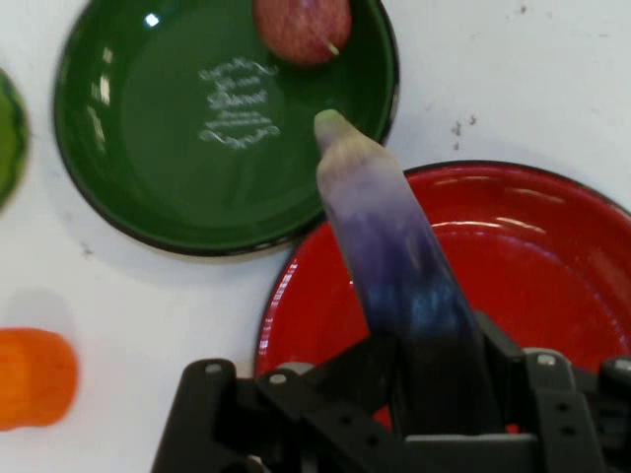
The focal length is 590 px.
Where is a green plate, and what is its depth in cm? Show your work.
Position in the image: (197, 178)
Edge pixels: (54, 128), (389, 128)
Size in the image = 389 - 54 = 335 px
Actual size ~ 21.4 cm
Depth = focal length * actual size / size in the image = 590 * 21.4 / 335 = 37.7 cm
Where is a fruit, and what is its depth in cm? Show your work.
Position in the image: (301, 28)
Edge pixels: (259, 33), (349, 33)
Size in the image = 349 - 259 = 90 px
Actual size ~ 5.6 cm
Depth = focal length * actual size / size in the image = 590 * 5.6 / 90 = 36.7 cm
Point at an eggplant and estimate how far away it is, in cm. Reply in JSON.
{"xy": [395, 267], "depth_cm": 17.2}
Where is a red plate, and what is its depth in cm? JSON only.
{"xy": [551, 267], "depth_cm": 35.2}
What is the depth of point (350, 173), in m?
0.194
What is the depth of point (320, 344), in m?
0.361
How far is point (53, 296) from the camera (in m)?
0.398
